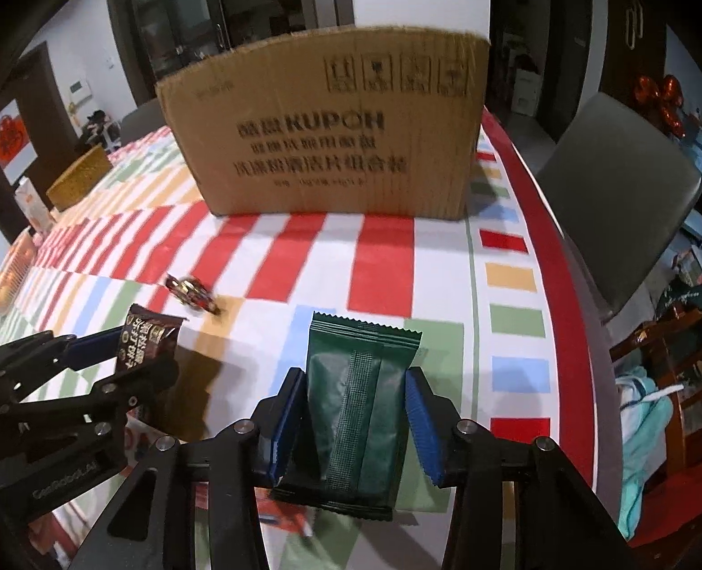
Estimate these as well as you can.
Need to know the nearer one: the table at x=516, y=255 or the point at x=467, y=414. The point at x=467, y=414 is closest.
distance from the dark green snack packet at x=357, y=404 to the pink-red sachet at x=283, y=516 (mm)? Somewhere around 79 millimetres.
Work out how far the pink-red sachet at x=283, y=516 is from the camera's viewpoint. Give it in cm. That's 10.2 centimetres.
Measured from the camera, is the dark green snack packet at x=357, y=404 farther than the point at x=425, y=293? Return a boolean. False
